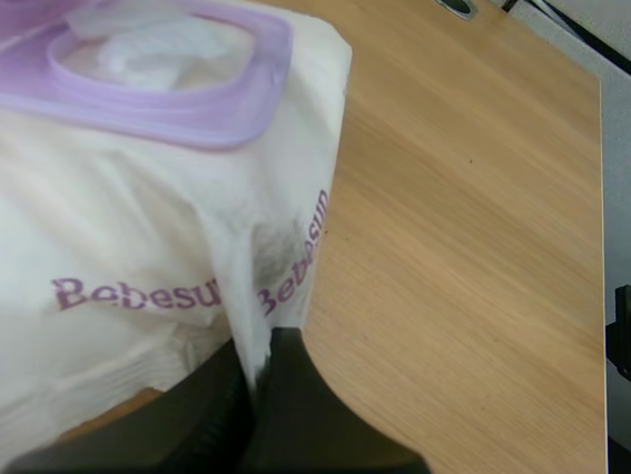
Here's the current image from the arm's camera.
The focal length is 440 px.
| the table seen at 454,214 z-depth (millimetres) | 287 |
| viewer distance to the spot at pixel 520,140 (millimetres) | 385 |
| the spot at pixel 367,209 or the spot at pixel 311,5 in front | spot at pixel 367,209 |
| distance camera to the spot at pixel 186,415 (millimetres) | 73 |
| the spot at pixel 178,431 camera depth (millimetres) | 66 |
| the spot at pixel 515,405 depth from viewpoint (millimetres) | 219 |
| Distance (the spot at pixel 368,285, the table seen at 454,214) (millimetres) | 98 |
